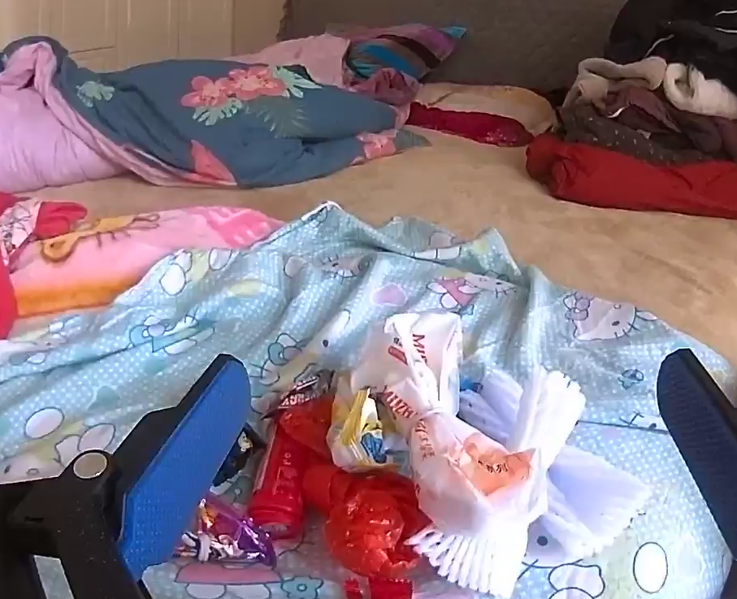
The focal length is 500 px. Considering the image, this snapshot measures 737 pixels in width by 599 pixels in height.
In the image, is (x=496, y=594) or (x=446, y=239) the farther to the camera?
(x=446, y=239)

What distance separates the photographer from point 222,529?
261 mm

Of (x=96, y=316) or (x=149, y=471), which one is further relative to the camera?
(x=96, y=316)

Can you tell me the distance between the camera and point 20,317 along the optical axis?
0.447 meters

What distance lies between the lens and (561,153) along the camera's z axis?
2.823 ft

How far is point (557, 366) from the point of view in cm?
41.6

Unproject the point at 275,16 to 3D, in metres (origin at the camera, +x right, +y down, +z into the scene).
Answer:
(-0.582, -1.556, 2.469)

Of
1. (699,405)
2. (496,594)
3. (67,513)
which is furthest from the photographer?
(496,594)

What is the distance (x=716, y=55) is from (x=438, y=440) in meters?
1.011

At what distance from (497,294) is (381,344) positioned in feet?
0.739

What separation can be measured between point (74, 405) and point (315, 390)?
0.677ft

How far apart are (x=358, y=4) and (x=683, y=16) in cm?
137.6

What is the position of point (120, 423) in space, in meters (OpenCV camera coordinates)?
(-0.194, 0.101, 0.349)

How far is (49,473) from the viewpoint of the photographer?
0.293m

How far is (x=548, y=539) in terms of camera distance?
263 mm

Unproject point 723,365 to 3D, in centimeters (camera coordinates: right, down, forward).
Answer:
(33.0, 7.5, 38.6)

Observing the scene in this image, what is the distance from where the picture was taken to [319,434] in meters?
0.317

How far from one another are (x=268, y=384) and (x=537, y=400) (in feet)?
0.647

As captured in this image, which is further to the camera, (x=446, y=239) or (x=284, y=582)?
(x=446, y=239)

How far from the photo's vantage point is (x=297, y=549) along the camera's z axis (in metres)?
0.272

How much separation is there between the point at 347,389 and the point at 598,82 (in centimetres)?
91.1

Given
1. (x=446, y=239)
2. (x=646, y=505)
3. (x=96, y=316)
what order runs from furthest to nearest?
(x=446, y=239)
(x=96, y=316)
(x=646, y=505)

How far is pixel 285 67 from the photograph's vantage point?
998mm
